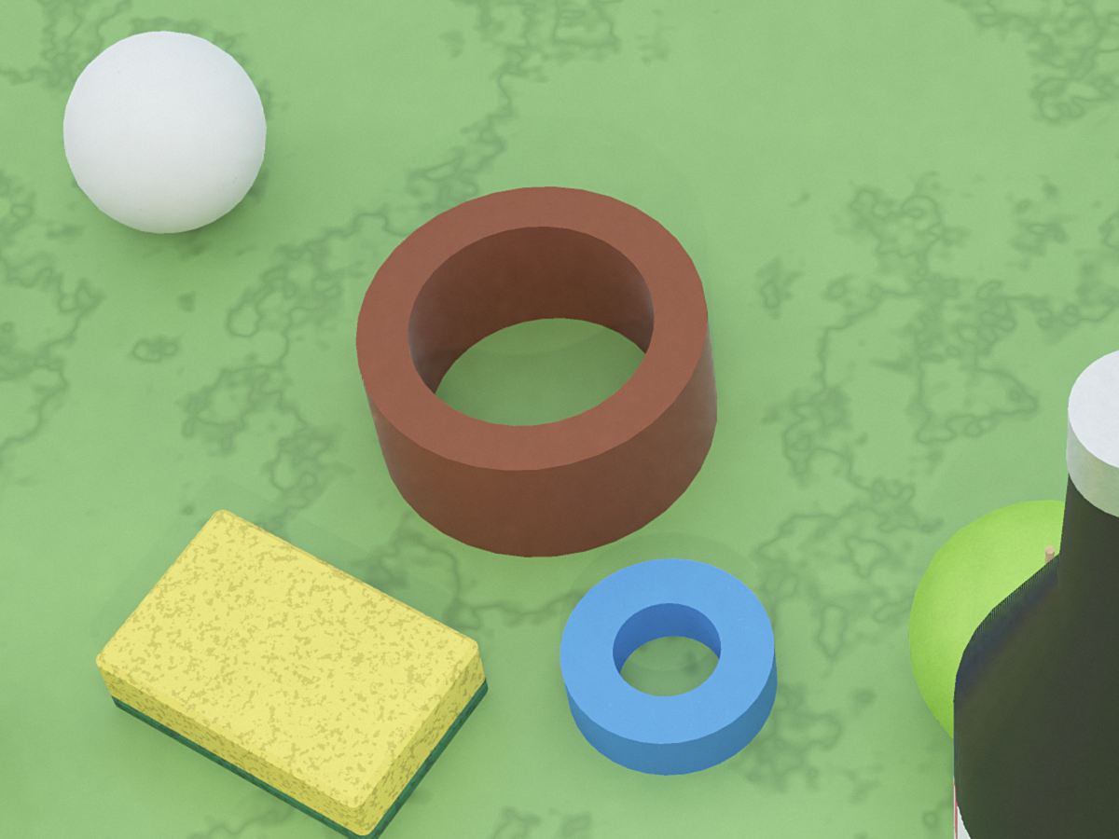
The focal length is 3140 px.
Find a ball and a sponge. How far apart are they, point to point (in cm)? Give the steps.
Ball: pixel (164, 131), depth ≈ 100.8 cm
Sponge: pixel (294, 676), depth ≈ 92.2 cm
Offset across the image ≈ 17.5 cm
Depth offset = 100.8 - 92.2 = 8.6 cm
Total distance = √(offset across the image² + depth offset²) = √(17.5² + 8.6²) = 19.5 cm
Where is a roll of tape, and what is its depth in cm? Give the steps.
Position in the image: (685, 718)
Opposite edges: (648, 561), (692, 772)
Span in pixels = √((692 - 648)² + (772 - 561)²) = 216 px
Physical span ≈ 6.6 cm
Depth = focal length × physical span / span in pixels = 3140 × 6.6 / 216 = 95.9 cm
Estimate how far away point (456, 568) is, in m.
0.970
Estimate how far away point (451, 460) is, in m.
0.935
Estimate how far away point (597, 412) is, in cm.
93.9
